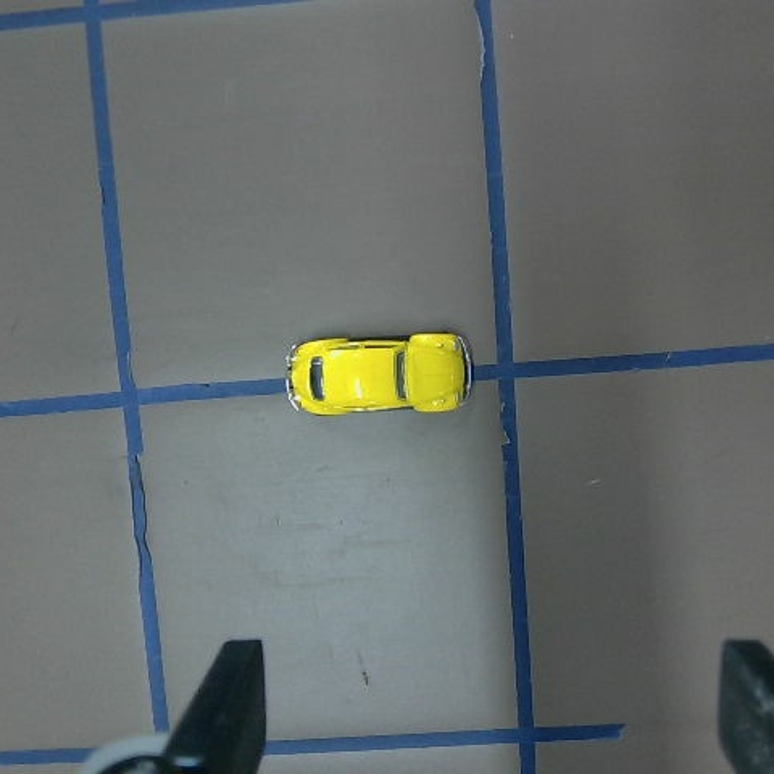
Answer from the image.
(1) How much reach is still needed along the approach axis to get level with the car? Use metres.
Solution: ~0.286 metres
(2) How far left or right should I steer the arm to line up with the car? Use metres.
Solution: left by 0.021 metres
